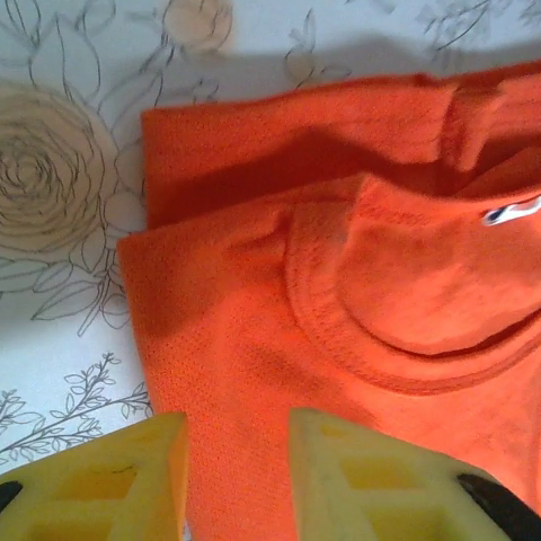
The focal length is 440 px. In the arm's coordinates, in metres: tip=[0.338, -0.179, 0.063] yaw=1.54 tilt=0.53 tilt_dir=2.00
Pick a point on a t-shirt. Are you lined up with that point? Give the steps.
T-shirt: pixel (360, 253)
Going straight down, the gripper lands at: (188, 378)
Error right in the picture: about 0.052 m
Error up in the picture: about 0.031 m
Picture right, in the arm's axes = (cos(yaw), sin(yaw)) = (cos(1.54), sin(1.54)) = (0.031, 1.000)
Picture up, in the arm's axes = (-sin(yaw), cos(yaw)) = (-1.000, 0.031)
Move = error right * picture right + error up * picture up = 0.052 * (0.031, 1.000) + 0.031 * (-1.000, 0.031) = (-0.029, 0.053) m
Target = tip + move = (0.338, -0.179) + (-0.029, 0.053) = (0.309, -0.126) m
Length of the move = sqrt((-0.029)^2 + 0.053^2) = 0.060 m
Lined up (within 0.02 m)? 0.060 >= 0.02, so no
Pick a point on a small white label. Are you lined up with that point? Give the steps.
Small white label: pixel (523, 209)
Going straight down, the gripper lands at: (188, 378)
Error right in the picture: about 0.124 m
Error up in the picture: about 0.039 m
Picture right, in the arm's axes = (cos(yaw), sin(yaw)) = (cos(1.54), sin(1.54)) = (0.031, 1.000)
Picture up, in the arm's axes = (-sin(yaw), cos(yaw)) = (-1.000, 0.031)
Move = error right * picture right + error up * picture up = 0.124 * (0.031, 1.000) + 0.039 * (-1.000, 0.031) = (-0.035, 0.125) m
Target = tip + move = (0.338, -0.179) + (-0.035, 0.125) = (0.303, -0.054) m
Length of the move = sqrt((-0.035)^2 + 0.125^2) = 0.130 m
Lined up (within 0.02 m)? 0.130 >= 0.02, so no
